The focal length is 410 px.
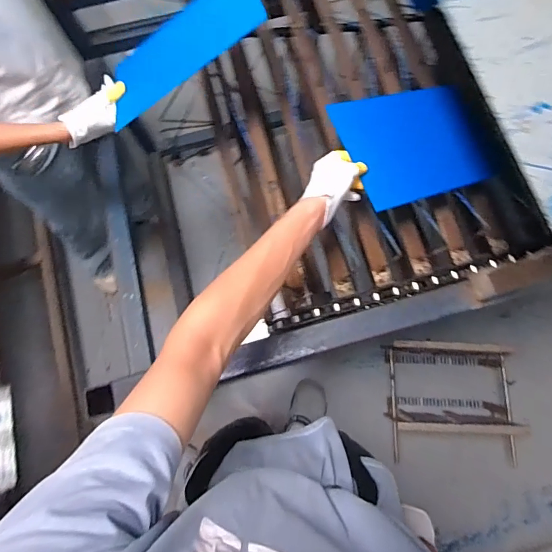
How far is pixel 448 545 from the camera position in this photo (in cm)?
151.4

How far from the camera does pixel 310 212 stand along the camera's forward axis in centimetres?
53.6

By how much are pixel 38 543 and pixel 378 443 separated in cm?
146.3

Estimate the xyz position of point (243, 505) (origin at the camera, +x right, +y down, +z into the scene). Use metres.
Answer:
(-0.029, 0.202, 0.393)

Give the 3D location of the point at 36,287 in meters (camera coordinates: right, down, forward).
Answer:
(-0.877, 0.031, 1.506)

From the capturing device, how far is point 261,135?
77.1 cm

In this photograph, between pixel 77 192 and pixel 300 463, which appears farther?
pixel 77 192

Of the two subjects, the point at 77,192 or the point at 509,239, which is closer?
the point at 509,239

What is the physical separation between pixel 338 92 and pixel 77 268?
1159 millimetres

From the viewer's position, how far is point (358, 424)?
1.546 meters

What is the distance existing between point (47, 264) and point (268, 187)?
1.054 m

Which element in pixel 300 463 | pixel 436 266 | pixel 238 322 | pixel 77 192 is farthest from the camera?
pixel 77 192

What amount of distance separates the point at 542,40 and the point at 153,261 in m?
1.372

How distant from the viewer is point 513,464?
1.480m

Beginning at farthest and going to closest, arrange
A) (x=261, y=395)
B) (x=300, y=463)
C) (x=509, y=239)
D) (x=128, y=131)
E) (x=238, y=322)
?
(x=261, y=395), (x=128, y=131), (x=509, y=239), (x=300, y=463), (x=238, y=322)

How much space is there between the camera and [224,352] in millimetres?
442

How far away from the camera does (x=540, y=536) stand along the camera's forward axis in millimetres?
1486

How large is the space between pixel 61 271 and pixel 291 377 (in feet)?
3.051

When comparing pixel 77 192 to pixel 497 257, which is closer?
pixel 497 257

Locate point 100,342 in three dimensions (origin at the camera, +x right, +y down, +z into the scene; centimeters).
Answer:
(-66.7, 23.8, 158.7)

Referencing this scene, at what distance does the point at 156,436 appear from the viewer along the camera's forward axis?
12.81 inches

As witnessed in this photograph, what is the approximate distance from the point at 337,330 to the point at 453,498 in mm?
1163

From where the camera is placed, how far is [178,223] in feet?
5.510
